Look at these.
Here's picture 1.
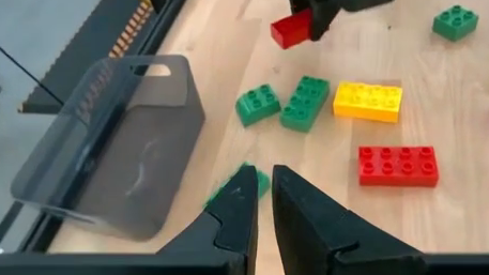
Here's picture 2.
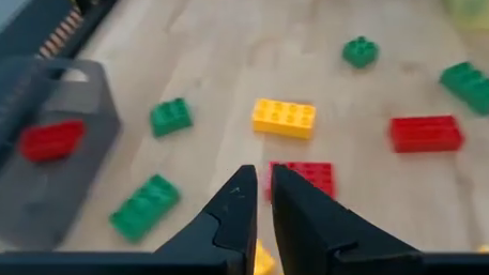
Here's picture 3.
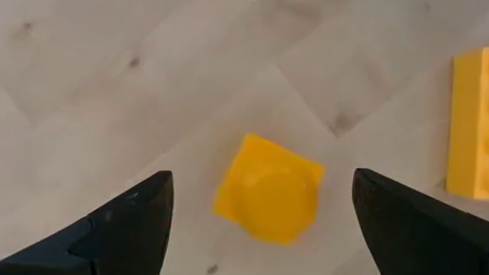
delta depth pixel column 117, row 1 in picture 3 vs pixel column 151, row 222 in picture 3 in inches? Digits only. 2.6
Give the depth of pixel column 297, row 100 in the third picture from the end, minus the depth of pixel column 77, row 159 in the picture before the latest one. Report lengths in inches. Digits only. 2.1
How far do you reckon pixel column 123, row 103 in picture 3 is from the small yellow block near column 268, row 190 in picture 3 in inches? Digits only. 3.0
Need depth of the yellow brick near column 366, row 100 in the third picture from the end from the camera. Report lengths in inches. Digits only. 14.2
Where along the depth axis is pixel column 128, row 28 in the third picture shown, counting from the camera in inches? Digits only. 5.9
